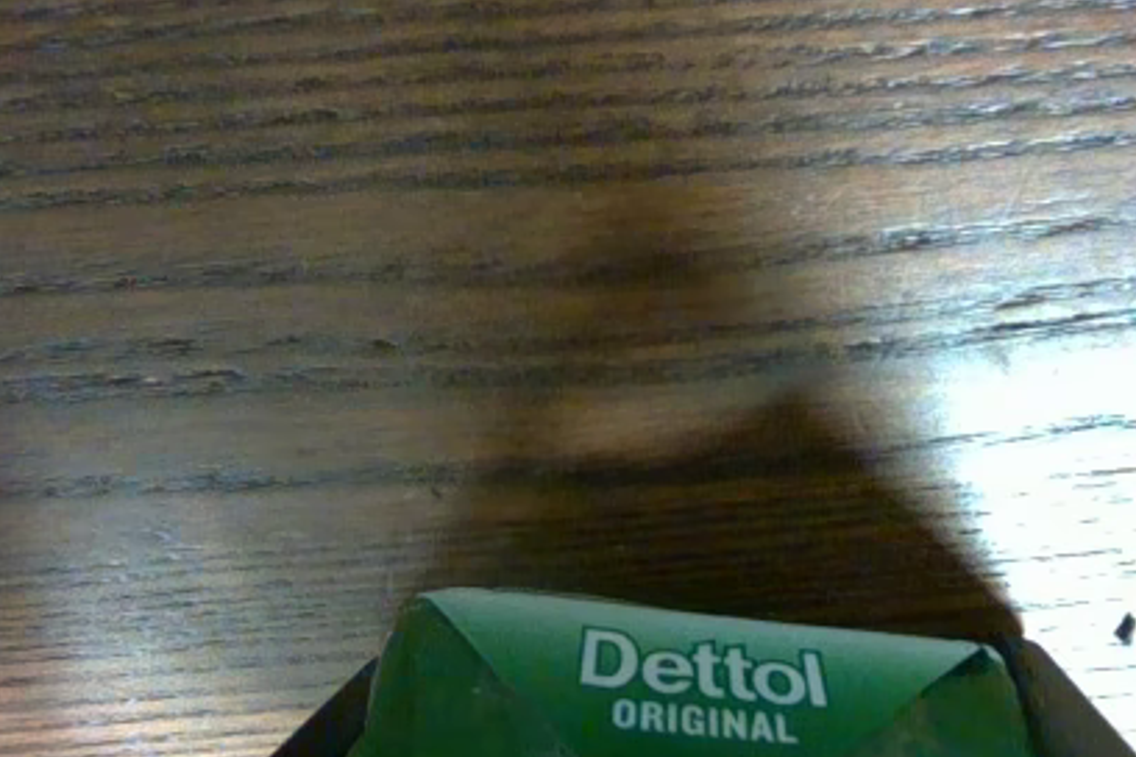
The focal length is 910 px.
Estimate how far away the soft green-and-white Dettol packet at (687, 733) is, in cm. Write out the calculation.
Physical size ≈ 5.4 cm
Endpoints: (366, 733), (1026, 733)
Size in the image = 1026 - 366 = 660 px
Distance from the camera = focal length * physical size / size in the image = 910 * 5.4 / 660 = 7.4 cm
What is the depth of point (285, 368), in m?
0.083
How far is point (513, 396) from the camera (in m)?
0.084
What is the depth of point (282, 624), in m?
0.094
